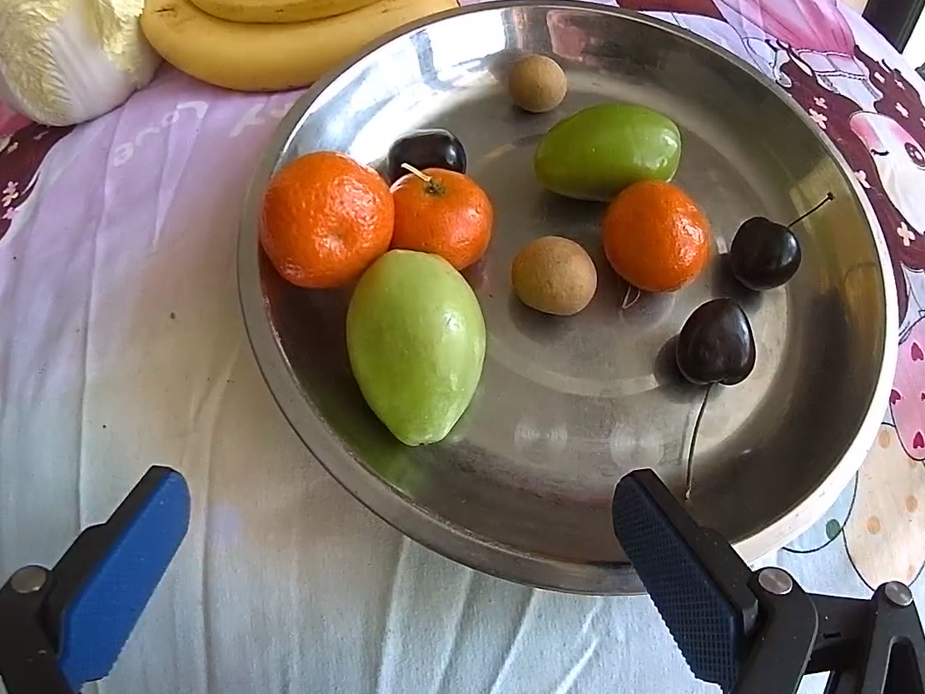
**Question:** Does the green fruit at (412, 317) surpass 2 cm in width? Reply YES or NO.
**Answer:** YES

**Question:** Distance of the green fruit at (412, 317) from the lens?
**Answer:** About 13.5 cm

**Question:** What is the distance between the camera and the steel bowl?
**Answer:** About 15.3 cm

**Question:** what length is the green fruit at (412, 317)
**Answer:** About 5.4 cm

**Question:** How far does the green fruit at (412, 317) sit from the steel bowl at (579, 401)?
**Answer:** About 6.2 cm

